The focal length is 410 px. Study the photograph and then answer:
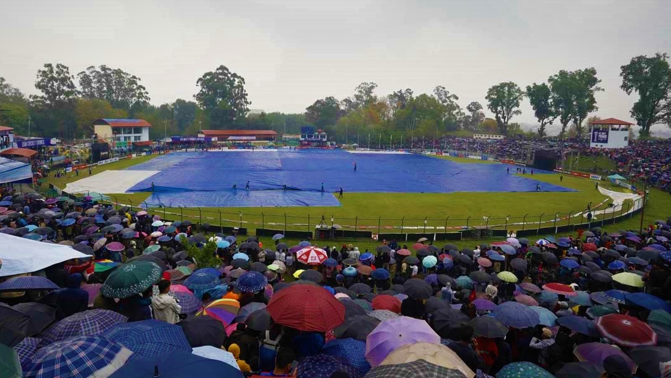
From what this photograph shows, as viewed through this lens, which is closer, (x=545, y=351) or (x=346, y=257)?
(x=545, y=351)

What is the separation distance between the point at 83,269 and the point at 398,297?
8.61 m

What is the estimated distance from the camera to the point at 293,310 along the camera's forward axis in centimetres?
654

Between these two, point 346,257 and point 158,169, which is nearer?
point 346,257

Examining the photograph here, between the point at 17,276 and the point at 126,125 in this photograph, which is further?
the point at 126,125

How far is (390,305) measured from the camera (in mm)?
9439

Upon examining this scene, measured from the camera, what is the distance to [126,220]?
786 inches

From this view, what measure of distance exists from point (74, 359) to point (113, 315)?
6.54ft

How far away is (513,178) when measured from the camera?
50314 mm

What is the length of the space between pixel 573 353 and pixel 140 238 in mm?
17144

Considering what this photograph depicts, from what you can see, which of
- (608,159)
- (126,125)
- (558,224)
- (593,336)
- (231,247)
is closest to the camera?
(593,336)

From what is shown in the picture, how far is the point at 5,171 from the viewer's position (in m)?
28.5

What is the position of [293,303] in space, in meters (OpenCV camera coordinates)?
(-0.69, 1.87, 6.65)

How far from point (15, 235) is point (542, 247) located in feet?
70.3

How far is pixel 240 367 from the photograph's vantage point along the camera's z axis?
5645mm

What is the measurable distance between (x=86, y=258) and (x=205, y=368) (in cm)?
1026

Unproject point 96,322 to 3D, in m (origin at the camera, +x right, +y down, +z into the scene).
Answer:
(-3.49, 1.94, 5.79)

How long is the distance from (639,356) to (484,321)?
7.44 ft

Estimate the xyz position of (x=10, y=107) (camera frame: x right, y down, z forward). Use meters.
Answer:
(-63.46, -15.84, 77.21)

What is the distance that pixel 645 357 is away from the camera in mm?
6366

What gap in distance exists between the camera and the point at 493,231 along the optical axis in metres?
24.4

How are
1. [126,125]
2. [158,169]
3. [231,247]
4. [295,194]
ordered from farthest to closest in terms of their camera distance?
1. [126,125]
2. [158,169]
3. [295,194]
4. [231,247]

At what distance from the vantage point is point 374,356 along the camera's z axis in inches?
237
